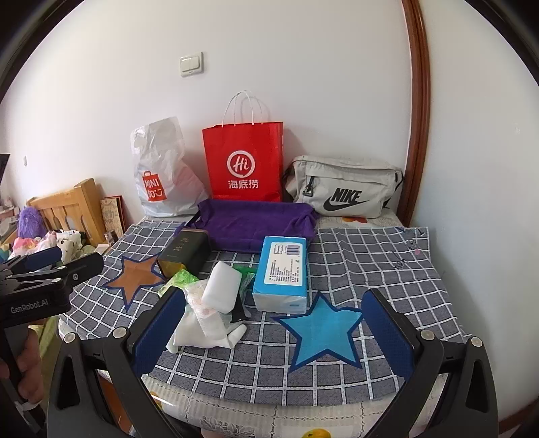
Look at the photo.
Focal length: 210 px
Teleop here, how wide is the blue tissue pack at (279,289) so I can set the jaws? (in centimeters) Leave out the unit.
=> 8.9
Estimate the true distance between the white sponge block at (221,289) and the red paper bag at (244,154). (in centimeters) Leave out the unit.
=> 40.9
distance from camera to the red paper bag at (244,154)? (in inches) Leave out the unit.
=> 22.8
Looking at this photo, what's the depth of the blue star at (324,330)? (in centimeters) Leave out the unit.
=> 31.1
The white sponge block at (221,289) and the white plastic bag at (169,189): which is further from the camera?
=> white plastic bag
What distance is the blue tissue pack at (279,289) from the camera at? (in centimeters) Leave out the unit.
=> 32.8
